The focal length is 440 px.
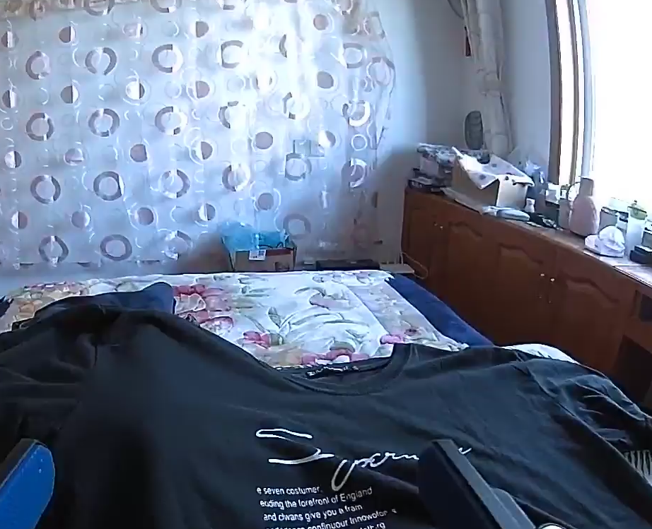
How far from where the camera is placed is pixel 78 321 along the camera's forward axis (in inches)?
12.91

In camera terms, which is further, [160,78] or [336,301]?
[160,78]

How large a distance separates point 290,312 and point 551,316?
98.0 cm

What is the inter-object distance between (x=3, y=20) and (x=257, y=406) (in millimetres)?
2236

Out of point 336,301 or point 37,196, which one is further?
point 37,196

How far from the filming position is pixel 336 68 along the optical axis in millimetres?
2070

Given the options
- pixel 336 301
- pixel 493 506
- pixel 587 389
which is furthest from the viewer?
pixel 336 301

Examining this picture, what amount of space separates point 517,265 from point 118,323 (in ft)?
5.329

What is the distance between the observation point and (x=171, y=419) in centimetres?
25.6

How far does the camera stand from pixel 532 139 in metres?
1.941

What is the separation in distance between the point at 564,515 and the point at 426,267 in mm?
2026

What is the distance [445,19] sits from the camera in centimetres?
218.9

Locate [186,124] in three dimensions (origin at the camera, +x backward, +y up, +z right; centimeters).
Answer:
(-191.4, 67.5, -62.4)

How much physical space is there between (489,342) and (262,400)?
3.188 ft

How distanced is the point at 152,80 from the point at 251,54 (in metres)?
0.483

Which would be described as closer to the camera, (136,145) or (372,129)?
(136,145)

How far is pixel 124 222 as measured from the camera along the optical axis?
1.930 metres

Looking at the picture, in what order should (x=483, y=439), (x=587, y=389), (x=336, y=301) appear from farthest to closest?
(x=336, y=301) > (x=587, y=389) > (x=483, y=439)

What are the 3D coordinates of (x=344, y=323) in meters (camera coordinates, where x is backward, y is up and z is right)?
(-1.226, -0.165, 0.054)

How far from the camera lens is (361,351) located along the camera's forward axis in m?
1.055

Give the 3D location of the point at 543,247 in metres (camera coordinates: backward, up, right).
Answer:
(-1.518, 0.088, 0.831)

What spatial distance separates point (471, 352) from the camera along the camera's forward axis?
0.498 m

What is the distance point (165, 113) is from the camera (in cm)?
186.6
